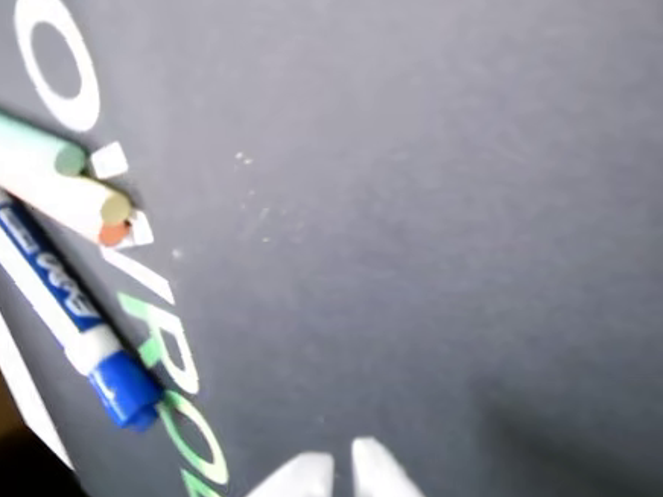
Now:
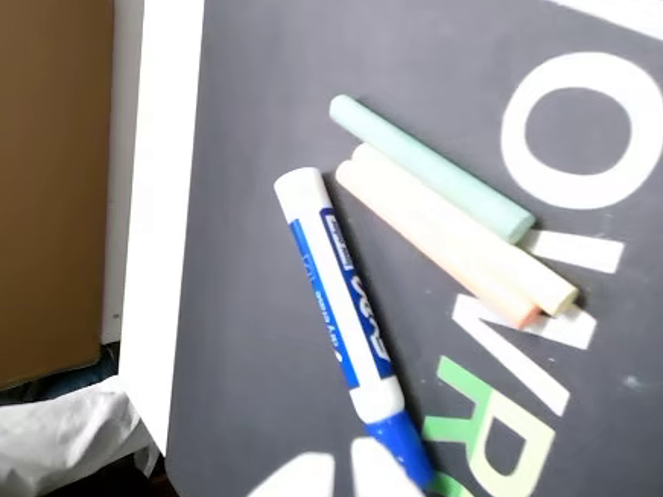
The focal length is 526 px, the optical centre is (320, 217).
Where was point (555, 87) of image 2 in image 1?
[30, 28]
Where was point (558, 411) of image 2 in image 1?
[171, 300]
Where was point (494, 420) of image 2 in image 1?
[159, 328]
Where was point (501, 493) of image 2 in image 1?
[190, 387]
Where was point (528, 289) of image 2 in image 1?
[86, 211]
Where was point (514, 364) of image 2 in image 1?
[140, 276]
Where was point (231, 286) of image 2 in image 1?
[21, 303]
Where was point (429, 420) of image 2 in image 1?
[141, 351]
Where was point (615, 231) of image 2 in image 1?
[112, 134]
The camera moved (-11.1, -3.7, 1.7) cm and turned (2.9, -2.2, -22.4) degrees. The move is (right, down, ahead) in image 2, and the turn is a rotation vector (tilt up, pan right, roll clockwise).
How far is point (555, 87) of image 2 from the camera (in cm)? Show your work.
Match in image 1: (30, 28)
Lens distortion: small
Corrected for the turn = (30, 28) rotated by (-2.9, 2.2, 22.4) degrees = (146, -28)
Parallax in x = 146 - 555 = -409 px
Pixels from centre = 146 - 320 = -174 px
Depth = (focal length · move right - pixels from centre · move ahead) / parallax = (526 · (-11.1) - (-174) · 1.7) / (-409) = (-5838.6 - (-295.8)) / (-409) = -5542.8 / (-409) = 13.6 cm
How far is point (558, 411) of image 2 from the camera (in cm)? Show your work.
Match in image 1: (171, 300)
Lens distortion: small
Corrected for the turn = (171, 300) rotated by (-2.9, 2.2, 22.4) degrees = (166, 267)
Parallax in x = 166 - 558 = -392 px
Pixels from centre = 166 - 320 = -154 px
Depth = (focal length · move right - pixels from centre · move ahead) / parallax = (526 · (-11.1) - (-154) · 1.7) / (-392) = (-5838.6 - (-261.8)) / (-392) = -5576.8 / (-392) = 14.2 cm
